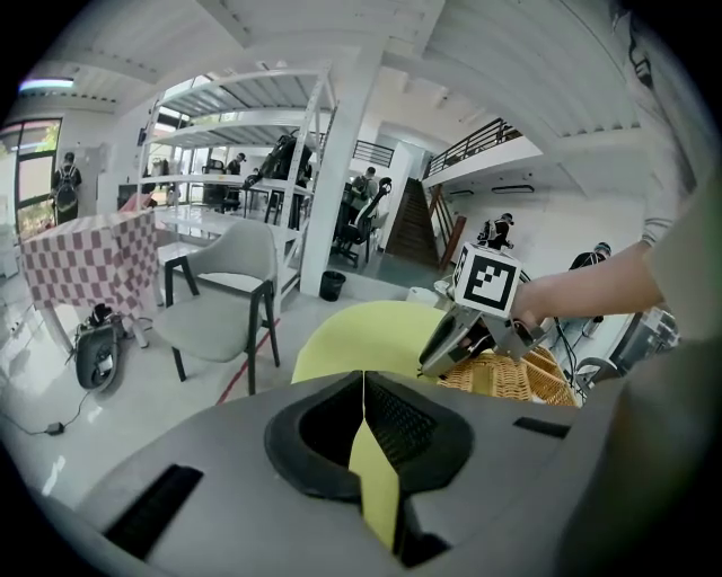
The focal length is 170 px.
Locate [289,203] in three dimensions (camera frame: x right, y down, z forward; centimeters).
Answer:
(-49.3, -56.7, 101.9)

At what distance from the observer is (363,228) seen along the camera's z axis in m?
1.892

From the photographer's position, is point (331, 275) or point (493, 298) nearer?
point (493, 298)

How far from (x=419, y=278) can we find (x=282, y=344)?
1957 millimetres

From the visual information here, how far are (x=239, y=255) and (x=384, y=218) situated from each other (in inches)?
82.36

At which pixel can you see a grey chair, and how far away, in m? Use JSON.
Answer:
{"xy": [220, 303], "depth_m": 0.645}

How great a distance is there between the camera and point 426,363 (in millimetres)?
232

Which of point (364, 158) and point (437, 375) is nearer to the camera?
point (437, 375)

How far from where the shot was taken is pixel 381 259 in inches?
109.08

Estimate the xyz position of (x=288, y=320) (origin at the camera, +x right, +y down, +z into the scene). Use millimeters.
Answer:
(-624, 276, 1338)

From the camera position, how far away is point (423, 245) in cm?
388.2

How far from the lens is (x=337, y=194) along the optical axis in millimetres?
1382

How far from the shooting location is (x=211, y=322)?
531 mm

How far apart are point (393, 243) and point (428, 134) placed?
544.5 cm

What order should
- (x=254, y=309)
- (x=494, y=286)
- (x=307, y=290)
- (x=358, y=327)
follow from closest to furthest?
(x=494, y=286)
(x=358, y=327)
(x=254, y=309)
(x=307, y=290)

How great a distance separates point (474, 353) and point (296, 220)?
2557mm

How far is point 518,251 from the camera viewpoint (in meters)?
2.740

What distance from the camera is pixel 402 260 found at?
3146 millimetres
